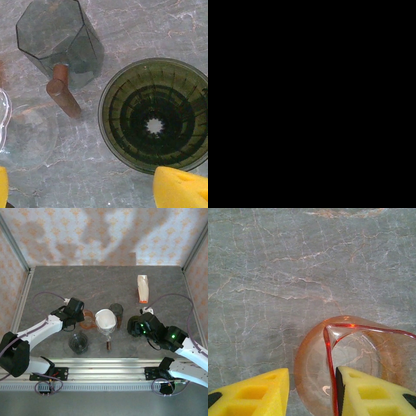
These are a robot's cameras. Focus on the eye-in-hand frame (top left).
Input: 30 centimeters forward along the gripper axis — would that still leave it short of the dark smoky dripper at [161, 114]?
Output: No
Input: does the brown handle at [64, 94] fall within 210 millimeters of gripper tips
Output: Yes
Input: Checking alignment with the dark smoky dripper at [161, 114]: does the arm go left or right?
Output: Right
